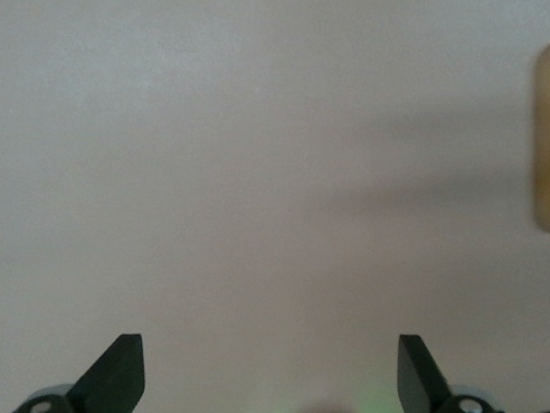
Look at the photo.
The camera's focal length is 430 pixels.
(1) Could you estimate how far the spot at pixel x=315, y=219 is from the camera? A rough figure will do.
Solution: 61 cm
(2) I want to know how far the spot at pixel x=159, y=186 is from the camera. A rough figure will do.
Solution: 61 cm
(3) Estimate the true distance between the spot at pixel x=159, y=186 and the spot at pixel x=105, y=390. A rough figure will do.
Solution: 51 cm
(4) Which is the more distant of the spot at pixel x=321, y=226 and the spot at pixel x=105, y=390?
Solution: The spot at pixel x=321, y=226
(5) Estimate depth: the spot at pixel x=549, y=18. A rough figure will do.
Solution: 52 cm
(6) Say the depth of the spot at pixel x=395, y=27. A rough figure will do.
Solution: 54 cm
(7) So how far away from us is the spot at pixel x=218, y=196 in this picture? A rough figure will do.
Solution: 61 cm
